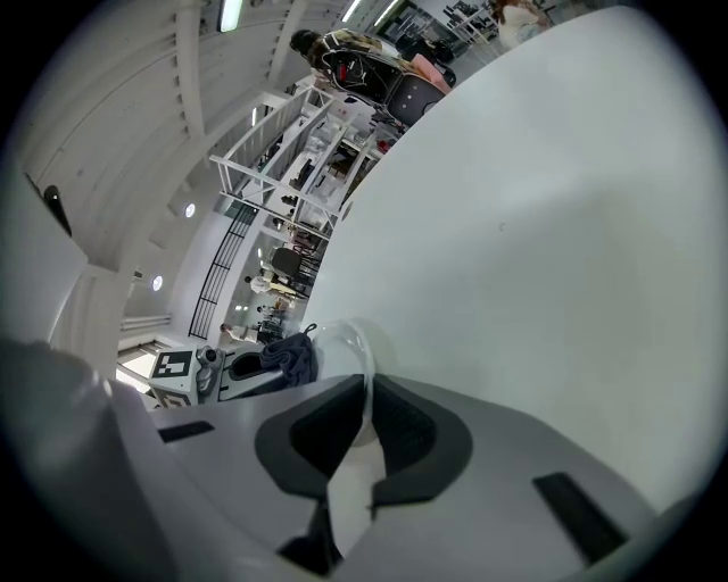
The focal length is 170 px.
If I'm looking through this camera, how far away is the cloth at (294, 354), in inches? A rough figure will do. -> 8 inches
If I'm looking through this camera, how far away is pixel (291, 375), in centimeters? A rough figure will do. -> 19 centimeters
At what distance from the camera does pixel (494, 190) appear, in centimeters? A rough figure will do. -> 10 centimeters
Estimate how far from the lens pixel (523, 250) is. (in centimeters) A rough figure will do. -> 8 centimeters
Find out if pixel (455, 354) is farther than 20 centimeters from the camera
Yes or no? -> no
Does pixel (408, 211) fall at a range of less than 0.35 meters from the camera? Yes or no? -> yes
